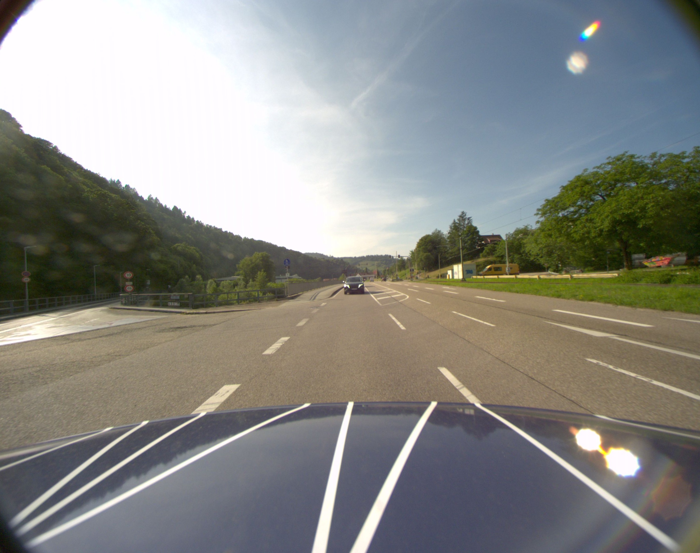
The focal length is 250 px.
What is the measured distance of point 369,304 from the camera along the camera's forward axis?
1198cm

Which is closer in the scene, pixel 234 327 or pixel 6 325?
pixel 234 327

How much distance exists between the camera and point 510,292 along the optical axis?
14705 millimetres

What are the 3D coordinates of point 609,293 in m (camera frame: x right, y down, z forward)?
(10.17, 0.55, 9.68)

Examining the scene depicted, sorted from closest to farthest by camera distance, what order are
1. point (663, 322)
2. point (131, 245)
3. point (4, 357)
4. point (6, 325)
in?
point (663, 322) → point (4, 357) → point (6, 325) → point (131, 245)

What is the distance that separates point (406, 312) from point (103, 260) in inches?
3453

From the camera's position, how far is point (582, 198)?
2520 cm

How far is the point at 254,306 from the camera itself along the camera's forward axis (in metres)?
15.8

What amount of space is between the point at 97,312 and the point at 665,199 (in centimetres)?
4549

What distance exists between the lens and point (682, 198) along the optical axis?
795 inches

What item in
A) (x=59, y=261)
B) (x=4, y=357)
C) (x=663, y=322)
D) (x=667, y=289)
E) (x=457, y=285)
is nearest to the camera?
(x=663, y=322)

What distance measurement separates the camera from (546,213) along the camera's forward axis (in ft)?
98.5

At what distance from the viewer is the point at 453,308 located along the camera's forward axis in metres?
9.58

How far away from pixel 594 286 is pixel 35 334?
24.1 meters

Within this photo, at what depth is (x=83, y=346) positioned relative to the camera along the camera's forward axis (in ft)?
24.4

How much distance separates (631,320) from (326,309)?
35.6 feet

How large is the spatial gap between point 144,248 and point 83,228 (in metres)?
16.5

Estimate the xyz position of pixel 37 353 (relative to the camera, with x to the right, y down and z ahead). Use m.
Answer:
(-8.82, 2.08, 6.90)

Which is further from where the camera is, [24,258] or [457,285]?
[24,258]

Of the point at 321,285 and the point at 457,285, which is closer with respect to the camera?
the point at 457,285

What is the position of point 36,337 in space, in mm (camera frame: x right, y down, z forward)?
(-11933, 2213, 9320)

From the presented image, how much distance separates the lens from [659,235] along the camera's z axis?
23.2 meters

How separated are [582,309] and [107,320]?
21.6m
